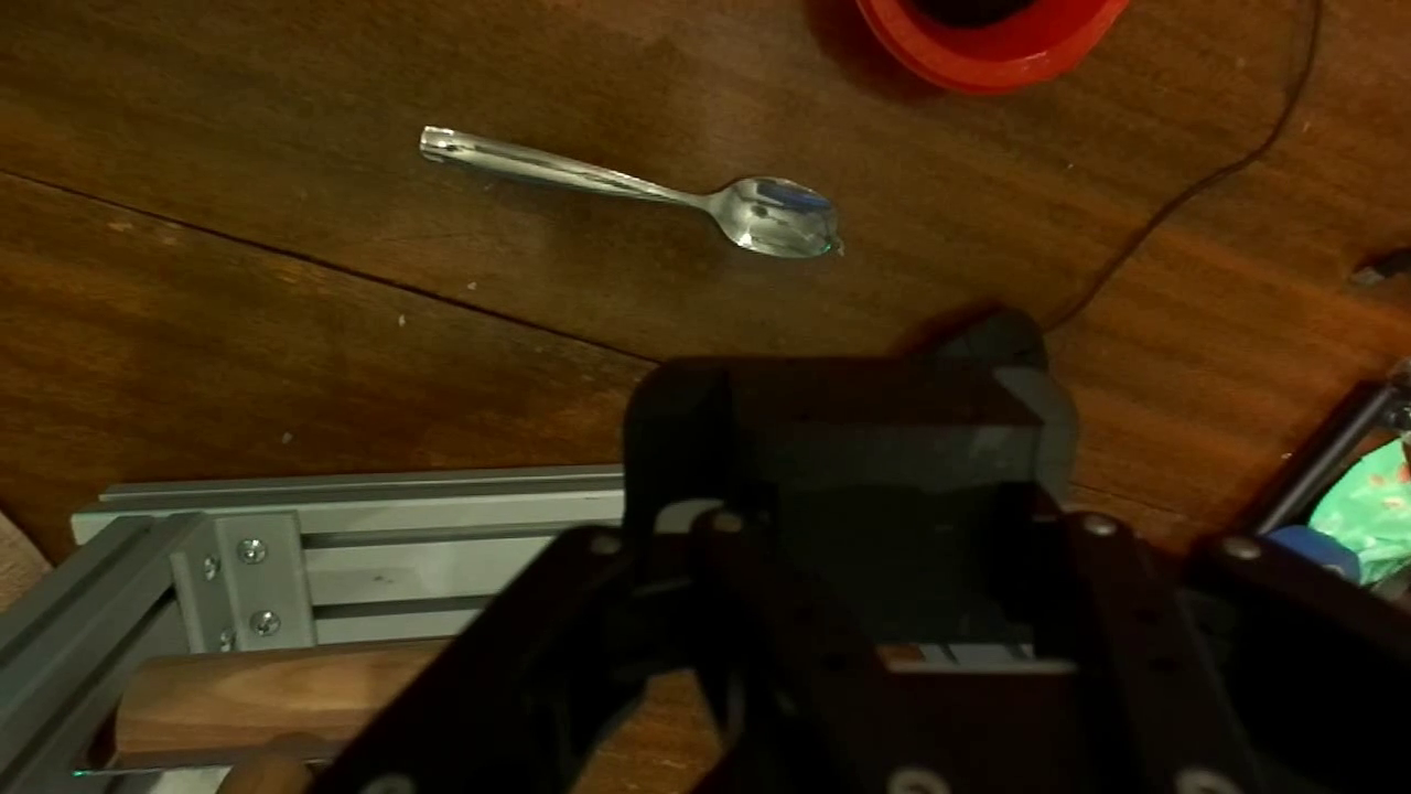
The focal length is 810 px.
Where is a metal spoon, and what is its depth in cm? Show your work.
Position in the image: (777, 216)
Endpoints: (429, 159), (837, 227)
Size in pixels = sqrt((837 - 429)^2 + (227 - 159)^2) = 414 px
Physical size ≈ 20.4 cm
Distance = focal length * physical size / size in pixels = 810 * 20.4 / 414 = 39.9 cm
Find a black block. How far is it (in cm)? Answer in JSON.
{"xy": [871, 409], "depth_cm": 14.9}
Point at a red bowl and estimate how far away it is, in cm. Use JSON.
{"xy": [992, 68], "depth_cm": 37.6}
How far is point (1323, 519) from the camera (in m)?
0.536
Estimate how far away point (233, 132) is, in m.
0.377
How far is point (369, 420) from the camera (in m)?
0.430
